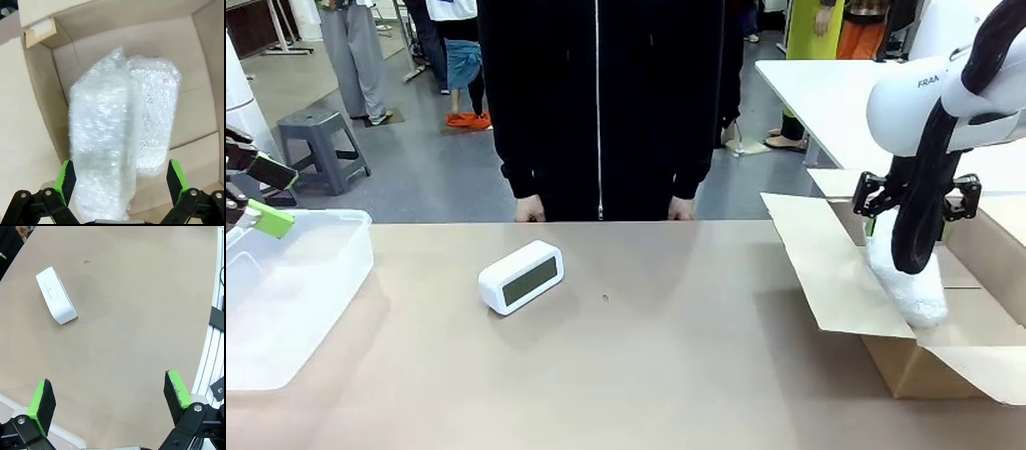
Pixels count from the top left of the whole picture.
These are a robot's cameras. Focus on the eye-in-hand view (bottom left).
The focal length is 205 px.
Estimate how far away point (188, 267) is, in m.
0.512
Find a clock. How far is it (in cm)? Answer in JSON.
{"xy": [57, 295], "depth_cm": 45.3}
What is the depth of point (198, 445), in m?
0.446
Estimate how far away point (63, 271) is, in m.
0.557
